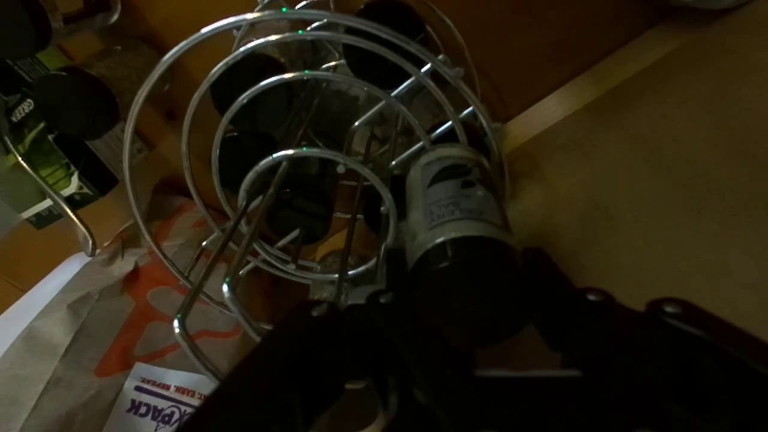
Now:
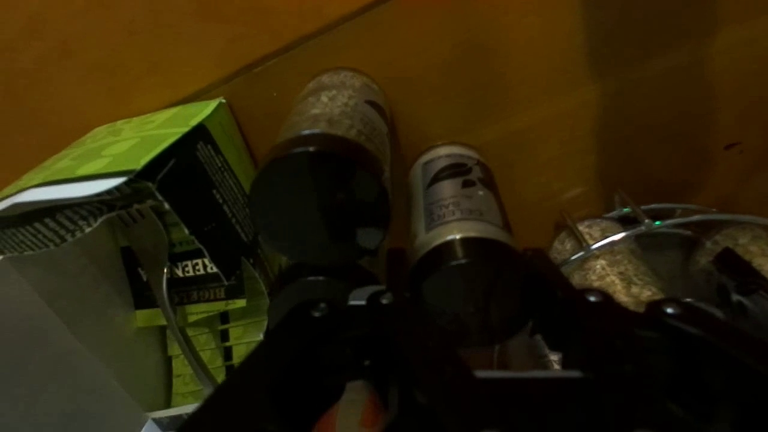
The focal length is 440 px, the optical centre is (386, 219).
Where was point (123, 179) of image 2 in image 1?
out of view
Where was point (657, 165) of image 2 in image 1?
out of view
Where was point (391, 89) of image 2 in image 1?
out of view
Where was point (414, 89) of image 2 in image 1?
out of view
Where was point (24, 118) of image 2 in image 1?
out of view
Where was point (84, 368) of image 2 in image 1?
out of view
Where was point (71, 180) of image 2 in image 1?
out of view
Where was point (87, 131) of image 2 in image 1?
out of view
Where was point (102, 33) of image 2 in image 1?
out of view
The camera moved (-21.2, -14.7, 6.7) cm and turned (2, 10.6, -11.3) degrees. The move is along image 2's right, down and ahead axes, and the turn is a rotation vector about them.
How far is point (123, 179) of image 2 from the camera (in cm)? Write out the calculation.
Match in image 1: out of view, so can't triangulate
Depth ≈ 13.7 cm
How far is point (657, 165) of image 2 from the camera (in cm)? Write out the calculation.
Match in image 1: out of view, so can't triangulate
Depth ≈ 22.6 cm
